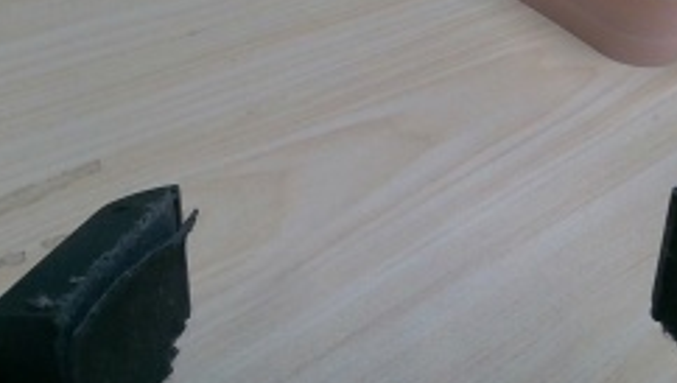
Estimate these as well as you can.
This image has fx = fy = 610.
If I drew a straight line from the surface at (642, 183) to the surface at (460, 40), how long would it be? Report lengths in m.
around 0.10 m
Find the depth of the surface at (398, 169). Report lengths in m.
around 0.21 m
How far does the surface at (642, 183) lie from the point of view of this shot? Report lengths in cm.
around 20 cm
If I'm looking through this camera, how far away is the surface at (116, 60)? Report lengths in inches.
around 10 in
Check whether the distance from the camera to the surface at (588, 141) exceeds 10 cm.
yes
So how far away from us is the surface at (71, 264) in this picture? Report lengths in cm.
around 7 cm
